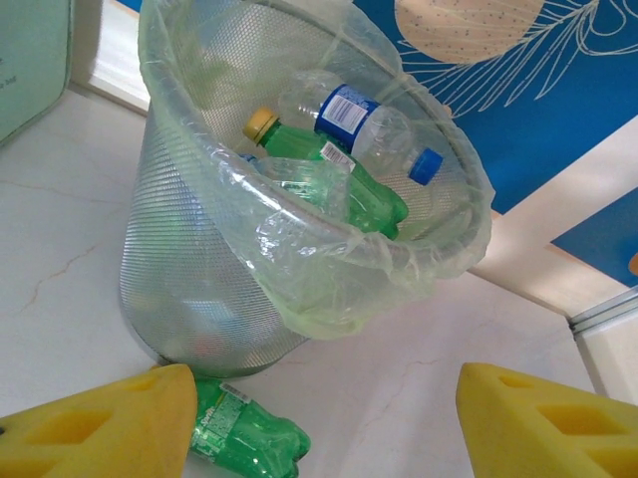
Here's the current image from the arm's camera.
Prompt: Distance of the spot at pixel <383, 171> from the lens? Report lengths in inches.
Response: Around 13.7 inches

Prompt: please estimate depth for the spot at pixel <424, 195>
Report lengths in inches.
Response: Around 13.6 inches

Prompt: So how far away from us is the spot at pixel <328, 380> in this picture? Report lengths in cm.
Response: Around 47.2 centimetres

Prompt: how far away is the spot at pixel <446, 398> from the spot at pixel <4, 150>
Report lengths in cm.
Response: Around 63.0 centimetres

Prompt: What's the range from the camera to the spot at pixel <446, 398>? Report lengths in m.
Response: Around 0.550 metres

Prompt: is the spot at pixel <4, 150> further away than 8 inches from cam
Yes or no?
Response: Yes

